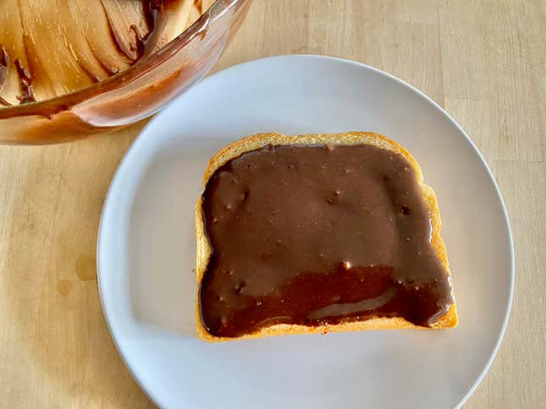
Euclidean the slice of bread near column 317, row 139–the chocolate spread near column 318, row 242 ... 59 mm
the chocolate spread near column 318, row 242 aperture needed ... 106 mm
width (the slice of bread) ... 129 mm
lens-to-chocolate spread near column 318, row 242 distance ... 421 mm
